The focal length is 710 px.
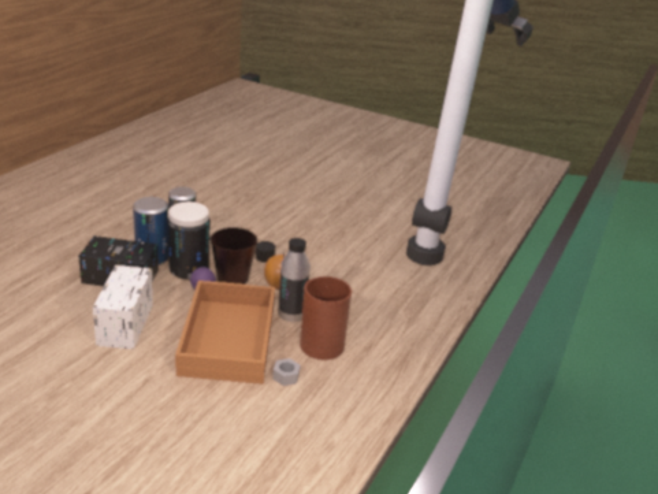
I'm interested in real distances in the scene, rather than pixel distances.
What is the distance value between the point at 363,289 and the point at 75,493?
2.130 feet

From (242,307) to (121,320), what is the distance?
0.234 meters

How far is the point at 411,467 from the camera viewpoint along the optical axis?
6.377 ft

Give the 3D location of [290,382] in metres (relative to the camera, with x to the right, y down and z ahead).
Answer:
(-0.060, 0.210, 1.105)

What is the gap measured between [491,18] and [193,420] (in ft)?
3.513

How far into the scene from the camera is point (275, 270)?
1.292 m

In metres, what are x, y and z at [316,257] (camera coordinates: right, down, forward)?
(-0.025, 0.022, 1.442)

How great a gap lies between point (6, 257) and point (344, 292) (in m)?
0.667

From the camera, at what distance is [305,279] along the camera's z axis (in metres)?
1.214

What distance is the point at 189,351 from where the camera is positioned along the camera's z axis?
3.770ft

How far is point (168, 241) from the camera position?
130.2cm

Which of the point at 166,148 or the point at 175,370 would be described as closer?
the point at 175,370

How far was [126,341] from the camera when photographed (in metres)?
1.134

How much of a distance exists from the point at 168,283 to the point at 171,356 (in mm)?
210

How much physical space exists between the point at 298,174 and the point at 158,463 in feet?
3.172

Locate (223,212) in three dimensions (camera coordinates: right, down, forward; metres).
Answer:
(-0.234, -0.076, 1.570)

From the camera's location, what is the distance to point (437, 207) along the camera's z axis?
1405 mm

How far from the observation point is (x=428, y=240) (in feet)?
4.721

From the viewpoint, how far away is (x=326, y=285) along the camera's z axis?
1181 mm
